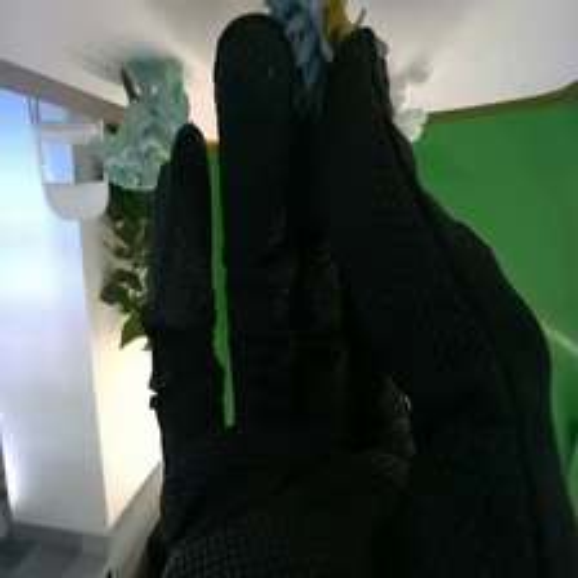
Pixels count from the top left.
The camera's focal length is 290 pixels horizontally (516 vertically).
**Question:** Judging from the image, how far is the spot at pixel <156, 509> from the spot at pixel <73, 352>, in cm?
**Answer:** ~135 cm

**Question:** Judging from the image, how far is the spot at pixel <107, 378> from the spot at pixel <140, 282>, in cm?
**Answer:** ~57 cm

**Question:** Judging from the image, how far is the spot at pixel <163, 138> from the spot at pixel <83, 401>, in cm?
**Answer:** ~310 cm

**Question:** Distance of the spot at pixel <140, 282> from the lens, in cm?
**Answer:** ~282 cm

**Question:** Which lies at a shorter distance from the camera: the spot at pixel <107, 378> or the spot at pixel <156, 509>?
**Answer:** the spot at pixel <107, 378>

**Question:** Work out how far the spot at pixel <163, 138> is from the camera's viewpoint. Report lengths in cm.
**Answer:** ~13 cm

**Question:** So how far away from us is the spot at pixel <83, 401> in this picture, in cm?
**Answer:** ~258 cm

